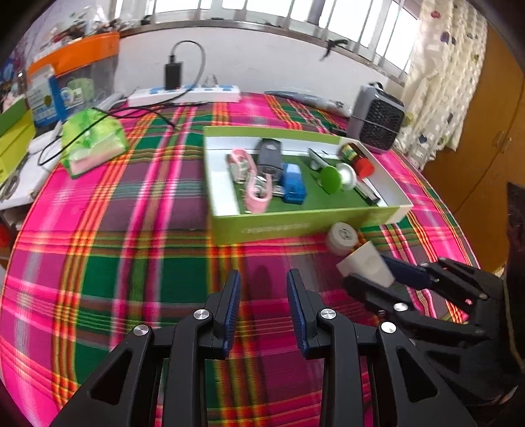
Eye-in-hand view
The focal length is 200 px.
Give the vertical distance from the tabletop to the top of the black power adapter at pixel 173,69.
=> roughly 8.8 centimeters
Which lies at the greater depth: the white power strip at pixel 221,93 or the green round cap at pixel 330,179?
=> the white power strip
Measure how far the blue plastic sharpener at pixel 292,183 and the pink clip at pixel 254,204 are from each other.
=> roughly 5.1 centimeters
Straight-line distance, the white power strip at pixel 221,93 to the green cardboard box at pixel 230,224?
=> roughly 36.0 centimeters
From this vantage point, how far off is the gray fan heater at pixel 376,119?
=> roughly 29.6 centimeters
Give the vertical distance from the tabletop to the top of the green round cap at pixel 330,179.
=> roughly 3.1 centimeters
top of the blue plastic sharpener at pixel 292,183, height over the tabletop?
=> roughly 1.8 centimeters
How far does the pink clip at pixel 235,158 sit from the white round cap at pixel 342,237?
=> roughly 13.6 centimeters
